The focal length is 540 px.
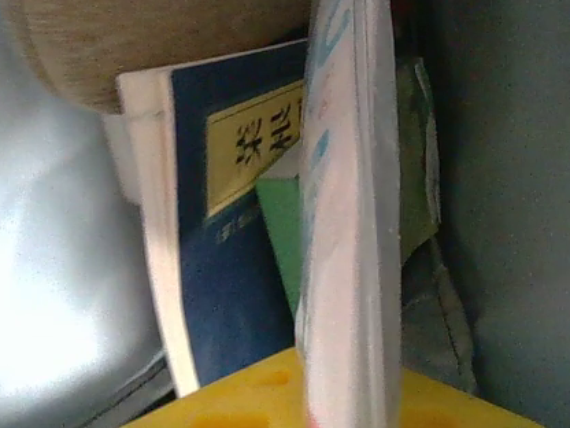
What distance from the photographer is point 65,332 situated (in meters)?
0.219

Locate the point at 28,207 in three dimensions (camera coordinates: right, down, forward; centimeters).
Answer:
(-9.0, -0.2, 19.5)

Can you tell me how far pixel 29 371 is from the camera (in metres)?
0.211

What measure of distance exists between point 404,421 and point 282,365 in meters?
0.022

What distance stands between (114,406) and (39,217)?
0.096m

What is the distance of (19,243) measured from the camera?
196mm

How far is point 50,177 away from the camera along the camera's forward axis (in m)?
0.198

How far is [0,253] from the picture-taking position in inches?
7.54

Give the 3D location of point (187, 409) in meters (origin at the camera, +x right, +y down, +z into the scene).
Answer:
(-0.013, 0.025, 0.073)

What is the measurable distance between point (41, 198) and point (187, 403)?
146 millimetres

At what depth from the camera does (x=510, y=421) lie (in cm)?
6.6

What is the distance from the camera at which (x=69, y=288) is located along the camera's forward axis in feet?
0.709

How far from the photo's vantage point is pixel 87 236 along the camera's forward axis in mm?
216

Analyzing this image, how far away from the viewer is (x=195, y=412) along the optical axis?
0.238 ft

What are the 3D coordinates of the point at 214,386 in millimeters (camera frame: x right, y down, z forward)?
(-10, 25, 80)
